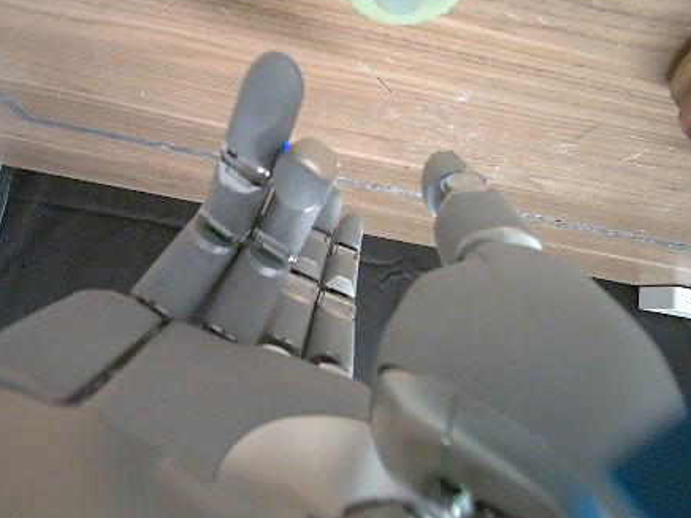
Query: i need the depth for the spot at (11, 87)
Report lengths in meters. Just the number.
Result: 0.313
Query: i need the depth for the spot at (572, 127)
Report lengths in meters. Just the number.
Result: 0.281
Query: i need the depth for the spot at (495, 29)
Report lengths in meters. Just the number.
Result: 0.201
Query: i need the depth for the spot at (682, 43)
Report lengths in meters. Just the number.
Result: 0.200
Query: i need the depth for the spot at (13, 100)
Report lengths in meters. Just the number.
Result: 0.338
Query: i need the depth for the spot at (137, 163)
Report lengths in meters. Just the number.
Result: 0.476
